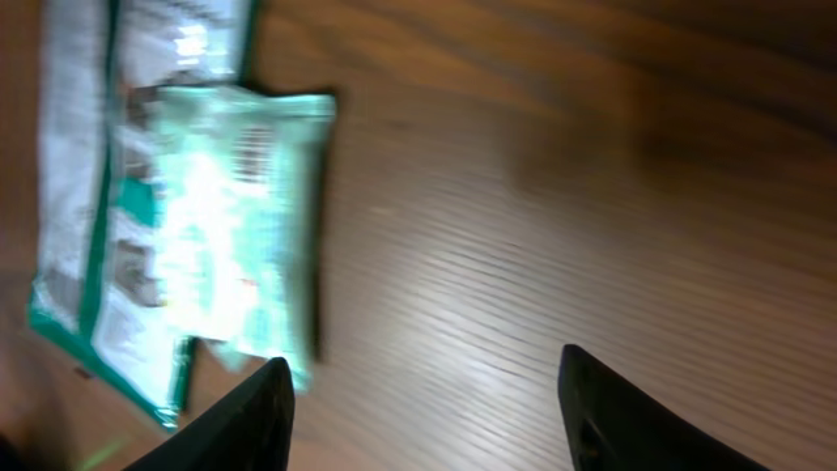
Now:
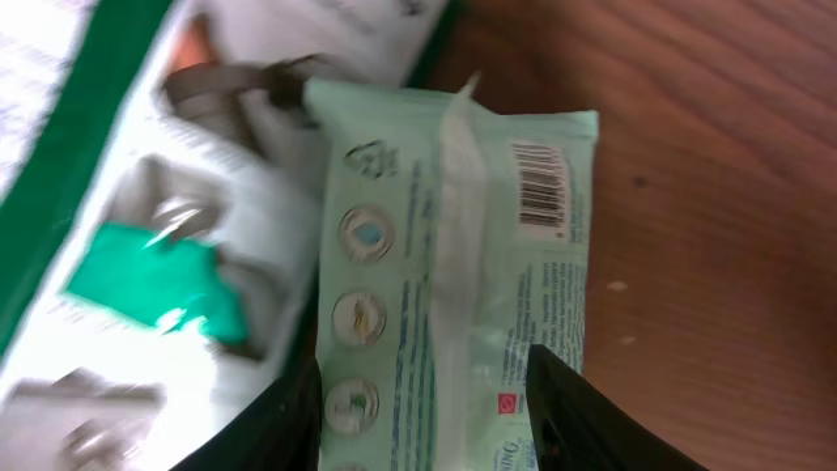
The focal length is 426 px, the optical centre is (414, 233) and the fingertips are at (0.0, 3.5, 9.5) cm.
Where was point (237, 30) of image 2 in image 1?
[143, 67]
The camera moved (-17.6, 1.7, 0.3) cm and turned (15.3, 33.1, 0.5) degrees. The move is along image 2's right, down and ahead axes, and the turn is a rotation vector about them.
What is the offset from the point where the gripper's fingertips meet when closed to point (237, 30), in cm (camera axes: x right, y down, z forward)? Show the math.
Match in image 1: (143, 67)
Lens distortion: small
With the camera's turn undone = (143, 67) rotated by (-15.3, -33.1, -0.5) degrees = (-431, 105)
Disparity in x = -431 - 237 = -668 px
Pixels from centre = -431 - 414 = -845 px
Depth = (focal length * move right - pixels from centre * move ahead) / disparity = (426 * (-17.6) - (-845) * 0.3) / (-668) = (-7497.6 - (-253.5)) / (-668) = -7244.1 / (-668) = 10.8 cm
Right of the camera = (x - centre x) * depth / focal length = (237 - 414) * 10.8 / 426 = -4.5 cm
Down from the camera = (y - centre y) * depth / focal length = (30 - 233) * 10.8 / 426 = -5.1 cm
Offset = (right, down, depth) - fingertips = (-4.5, -5.1, 10.8) - (0.0, 3.5, 9.5) = (-4.5, -8.6, 1.3) cm
Would the fingertips close on that exact spot? no
